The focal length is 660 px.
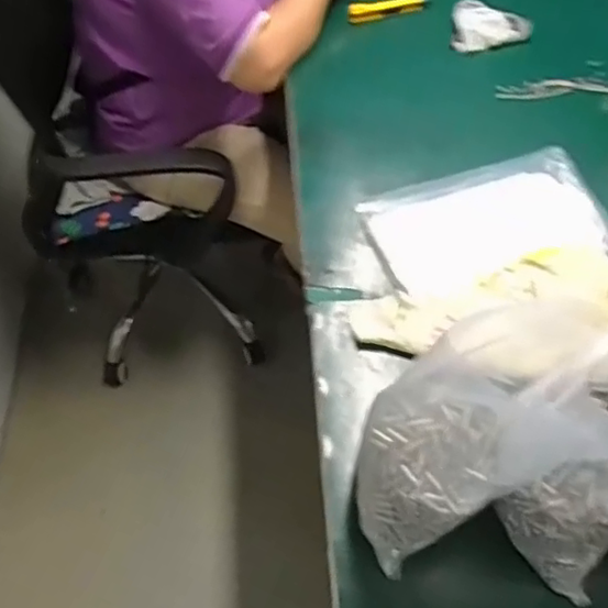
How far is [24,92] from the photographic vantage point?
1101mm

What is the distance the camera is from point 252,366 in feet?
5.278

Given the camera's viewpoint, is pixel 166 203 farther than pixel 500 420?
Yes

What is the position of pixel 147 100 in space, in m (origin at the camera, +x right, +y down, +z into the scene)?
(-0.268, -0.343, 1.155)

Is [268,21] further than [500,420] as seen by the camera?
Yes

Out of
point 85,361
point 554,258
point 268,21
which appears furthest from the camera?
point 85,361

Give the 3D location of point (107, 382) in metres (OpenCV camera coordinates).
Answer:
(-0.476, 0.189, 1.564)

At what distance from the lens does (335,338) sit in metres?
0.696

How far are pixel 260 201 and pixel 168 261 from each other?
1.439ft

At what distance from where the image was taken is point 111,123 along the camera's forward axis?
1168 millimetres

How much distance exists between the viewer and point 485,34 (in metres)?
0.992

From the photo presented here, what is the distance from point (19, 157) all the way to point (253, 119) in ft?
2.079

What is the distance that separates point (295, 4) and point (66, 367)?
978 mm

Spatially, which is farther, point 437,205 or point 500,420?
point 437,205

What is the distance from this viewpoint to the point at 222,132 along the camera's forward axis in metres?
1.179

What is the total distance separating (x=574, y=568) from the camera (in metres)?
0.527

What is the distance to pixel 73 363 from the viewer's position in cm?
154.1

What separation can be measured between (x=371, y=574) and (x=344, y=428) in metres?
0.149

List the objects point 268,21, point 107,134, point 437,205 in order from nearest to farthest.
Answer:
point 437,205 < point 268,21 < point 107,134

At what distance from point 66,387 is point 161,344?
0.250 metres

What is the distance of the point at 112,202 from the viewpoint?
124.5 cm

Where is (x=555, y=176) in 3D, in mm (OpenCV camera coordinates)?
(288, -144, 814)

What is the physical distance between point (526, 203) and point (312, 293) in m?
0.258
